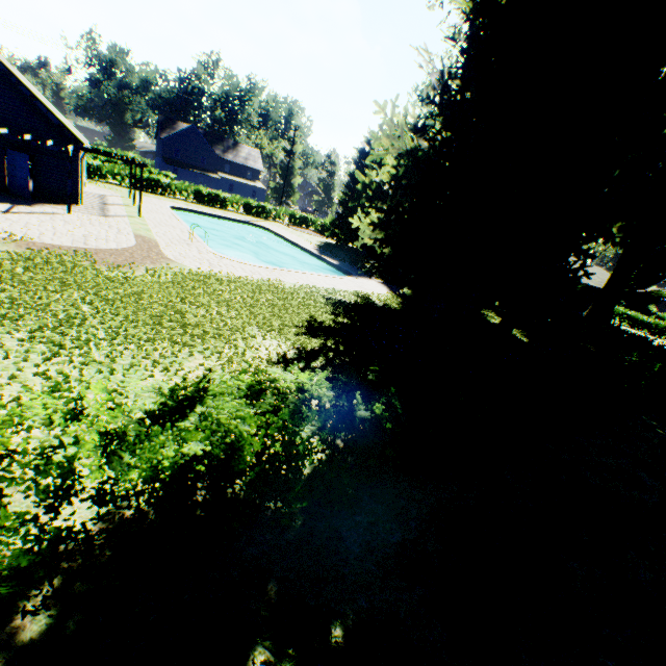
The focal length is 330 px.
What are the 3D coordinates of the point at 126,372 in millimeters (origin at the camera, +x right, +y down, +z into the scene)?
(-3998, 755, 6445)

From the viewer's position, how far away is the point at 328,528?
4.57m

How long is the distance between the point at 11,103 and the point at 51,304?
659 inches

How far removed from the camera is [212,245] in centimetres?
3484

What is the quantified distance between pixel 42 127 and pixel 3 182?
362cm

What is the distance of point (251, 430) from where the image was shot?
137 inches

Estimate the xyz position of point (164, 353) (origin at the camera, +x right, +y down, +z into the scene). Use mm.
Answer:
(-3805, 459, 7539)

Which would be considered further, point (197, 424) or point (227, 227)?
point (227, 227)

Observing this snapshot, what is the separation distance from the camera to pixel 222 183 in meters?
68.6

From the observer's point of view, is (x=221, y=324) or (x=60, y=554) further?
(x=221, y=324)

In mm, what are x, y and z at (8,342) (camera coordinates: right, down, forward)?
(-6228, 190, 6398)

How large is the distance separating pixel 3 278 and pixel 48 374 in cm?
514

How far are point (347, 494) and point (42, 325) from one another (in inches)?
288

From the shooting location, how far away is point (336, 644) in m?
3.35

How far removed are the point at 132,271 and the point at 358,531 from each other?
11651 millimetres

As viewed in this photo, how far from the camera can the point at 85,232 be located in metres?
15.0

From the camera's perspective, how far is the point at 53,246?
39.9 ft

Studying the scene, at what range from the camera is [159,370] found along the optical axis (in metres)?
6.79

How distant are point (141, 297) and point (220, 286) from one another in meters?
3.34

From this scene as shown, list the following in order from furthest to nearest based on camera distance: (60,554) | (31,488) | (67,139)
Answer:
(67,139), (60,554), (31,488)

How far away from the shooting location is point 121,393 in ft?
19.2

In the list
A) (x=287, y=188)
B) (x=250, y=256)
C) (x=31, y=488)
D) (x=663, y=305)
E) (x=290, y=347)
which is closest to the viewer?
(x=31, y=488)

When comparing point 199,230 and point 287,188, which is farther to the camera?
point 287,188
